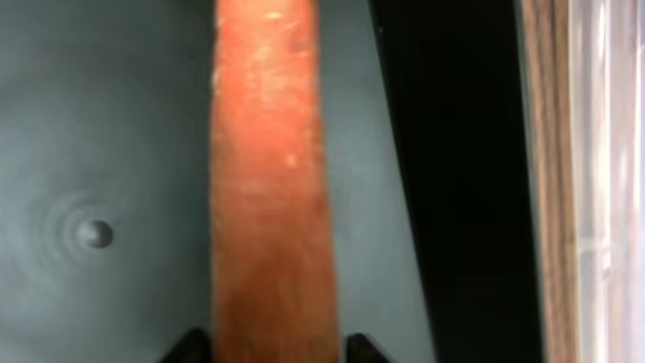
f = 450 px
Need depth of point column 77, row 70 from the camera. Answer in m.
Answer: Point column 77, row 70 sits about 0.101 m away.
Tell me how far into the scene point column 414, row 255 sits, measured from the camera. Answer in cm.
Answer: Its depth is about 14.0 cm.
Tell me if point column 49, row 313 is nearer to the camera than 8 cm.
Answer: no
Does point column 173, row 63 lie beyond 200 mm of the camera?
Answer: no
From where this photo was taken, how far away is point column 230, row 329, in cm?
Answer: Its depth is about 7.7 cm.
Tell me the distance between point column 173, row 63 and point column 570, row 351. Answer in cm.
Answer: Looks like 16.2 cm.
